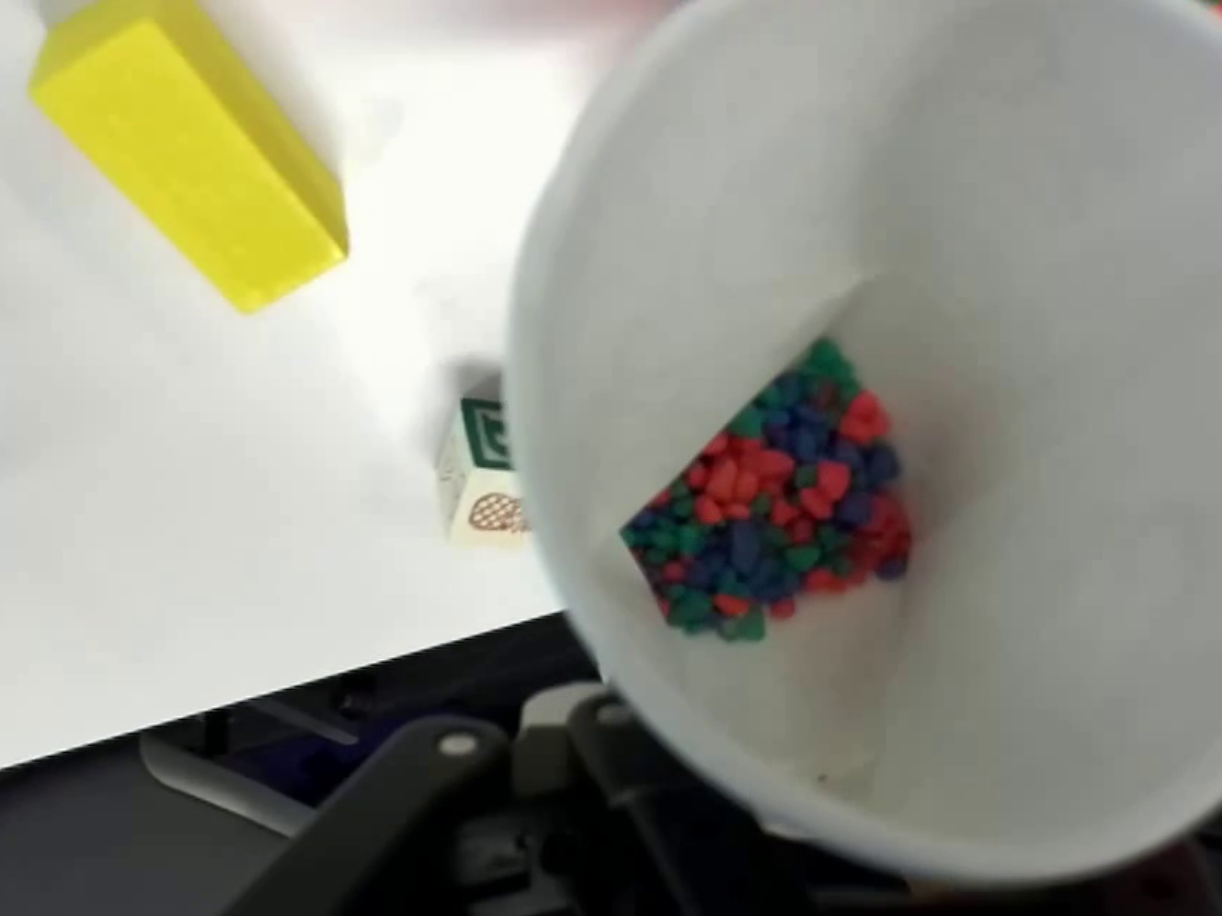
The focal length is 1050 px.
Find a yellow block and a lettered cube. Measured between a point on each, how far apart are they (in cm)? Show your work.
Yellow block: pixel (195, 150), depth ≈ 20.5 cm
Lettered cube: pixel (489, 479), depth ≈ 28.5 cm
Offset in the image plane ≈ 7.8 cm
Depth offset = 28.5 - 20.5 = 8.0 cm
Distance = sqrt(offset in the image plane^2 + depth offset^2) = sqrt(7.8^2 + 8.0^2) = 11.2 cm
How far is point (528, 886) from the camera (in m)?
0.114
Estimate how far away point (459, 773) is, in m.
0.107
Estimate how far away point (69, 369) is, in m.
0.266
